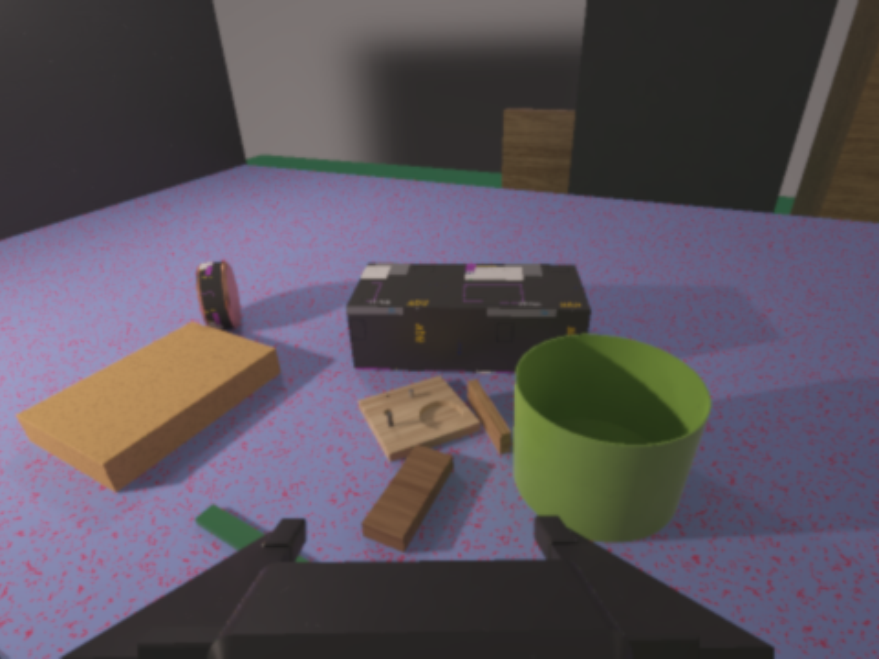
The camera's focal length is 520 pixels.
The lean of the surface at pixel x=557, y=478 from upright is 2°.
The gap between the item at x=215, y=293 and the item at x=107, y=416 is 0.9 cm.
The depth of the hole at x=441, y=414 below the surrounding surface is 0.7 cm.
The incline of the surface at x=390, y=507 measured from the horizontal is 0°.
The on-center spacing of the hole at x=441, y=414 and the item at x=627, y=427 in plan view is 14.2 cm.
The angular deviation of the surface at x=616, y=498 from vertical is 2°.
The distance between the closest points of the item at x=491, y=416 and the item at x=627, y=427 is 0.5 cm.
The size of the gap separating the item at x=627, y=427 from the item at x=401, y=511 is 4.9 cm.
